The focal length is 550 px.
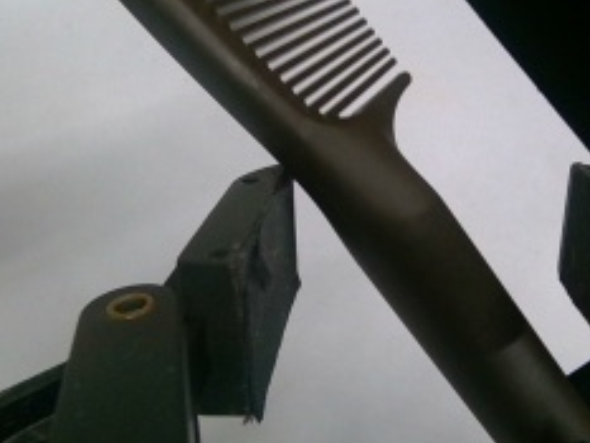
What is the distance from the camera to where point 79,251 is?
197 mm

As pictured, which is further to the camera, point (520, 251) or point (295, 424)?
point (520, 251)

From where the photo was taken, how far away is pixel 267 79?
88 mm

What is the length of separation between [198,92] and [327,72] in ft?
0.516

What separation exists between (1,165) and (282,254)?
14.4cm

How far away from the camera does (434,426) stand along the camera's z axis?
8.56 inches

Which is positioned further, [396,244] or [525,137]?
[525,137]

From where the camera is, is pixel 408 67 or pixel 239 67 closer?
pixel 239 67

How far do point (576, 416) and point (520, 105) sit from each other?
0.284 meters

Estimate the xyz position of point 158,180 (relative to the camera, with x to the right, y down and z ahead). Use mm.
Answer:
(-51, -16, 218)

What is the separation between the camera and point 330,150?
0.088 metres

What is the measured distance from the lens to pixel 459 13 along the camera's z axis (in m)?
0.343

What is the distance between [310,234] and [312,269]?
0.62 inches

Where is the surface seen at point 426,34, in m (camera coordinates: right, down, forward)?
(0.080, -0.113, 0.320)

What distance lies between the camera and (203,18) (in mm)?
86

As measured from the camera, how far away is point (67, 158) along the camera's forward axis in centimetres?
20.9

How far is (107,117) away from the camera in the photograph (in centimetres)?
22.1

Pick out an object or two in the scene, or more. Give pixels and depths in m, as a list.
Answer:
- comb (396, 226): 0.085 m
